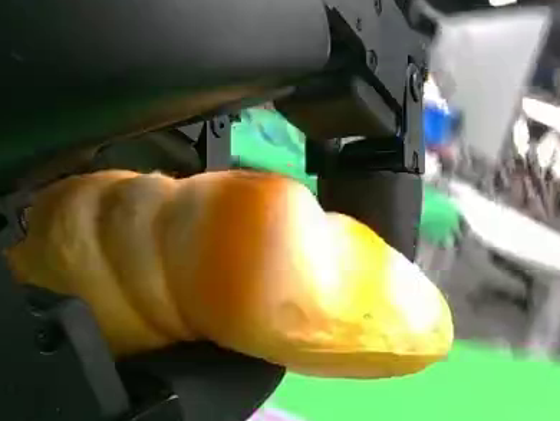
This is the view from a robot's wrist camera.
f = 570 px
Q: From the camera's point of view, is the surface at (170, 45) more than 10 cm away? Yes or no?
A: No.
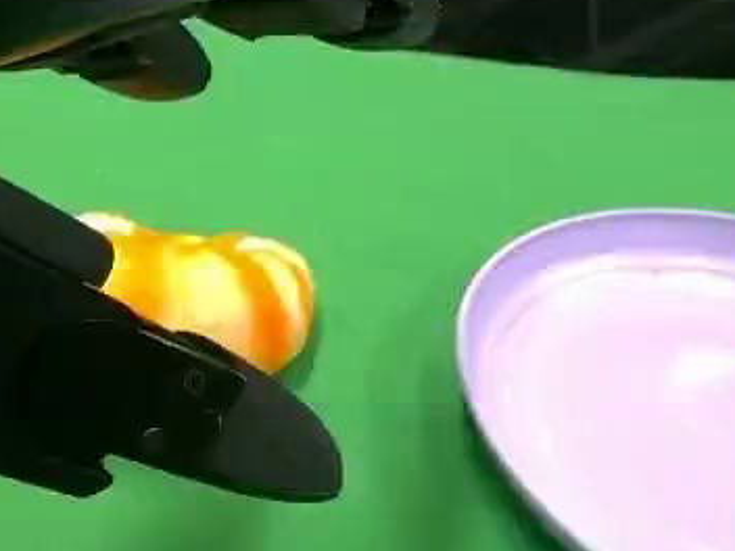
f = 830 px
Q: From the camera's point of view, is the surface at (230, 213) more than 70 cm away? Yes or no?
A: No.
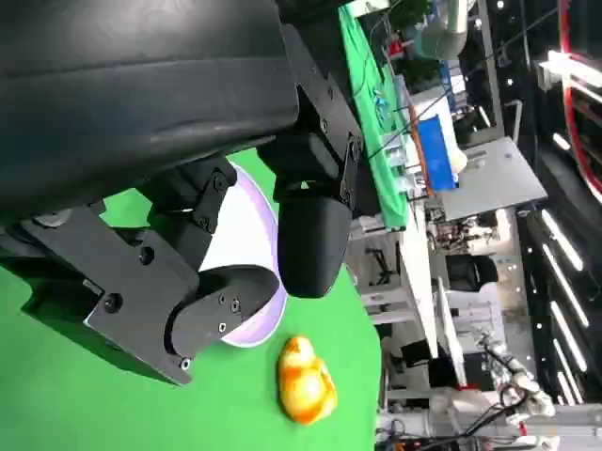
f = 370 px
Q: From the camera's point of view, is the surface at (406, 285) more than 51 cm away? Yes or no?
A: Yes.
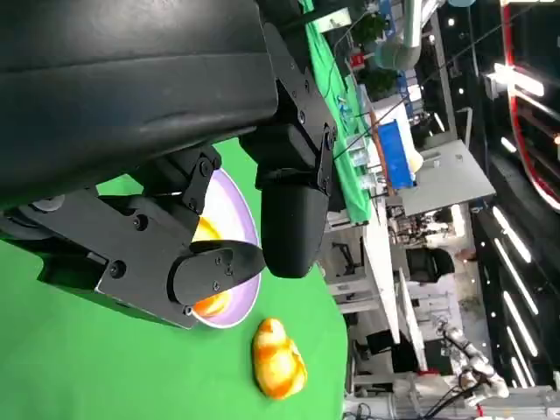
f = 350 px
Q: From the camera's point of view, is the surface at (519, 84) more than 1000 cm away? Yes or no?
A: No.
